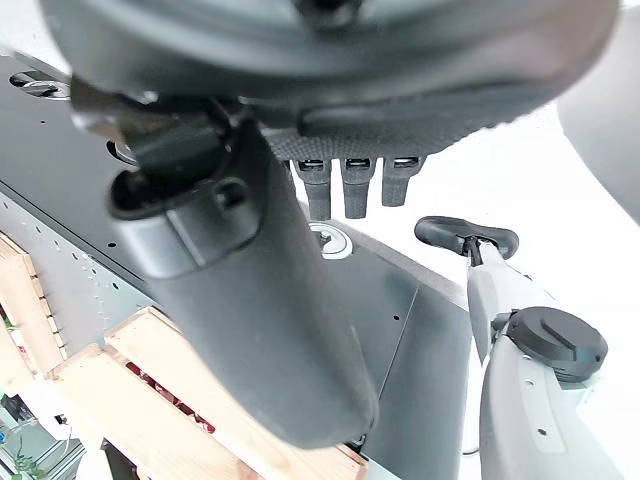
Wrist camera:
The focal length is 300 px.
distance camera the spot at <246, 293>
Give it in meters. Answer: ~0.064 meters
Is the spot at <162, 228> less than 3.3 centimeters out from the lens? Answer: Nope
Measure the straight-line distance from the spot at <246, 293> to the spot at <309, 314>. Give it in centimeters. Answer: ~1.8 centimeters
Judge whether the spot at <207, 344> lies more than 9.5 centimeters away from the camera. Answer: Nope
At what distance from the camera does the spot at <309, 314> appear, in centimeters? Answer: ~7.4 centimeters
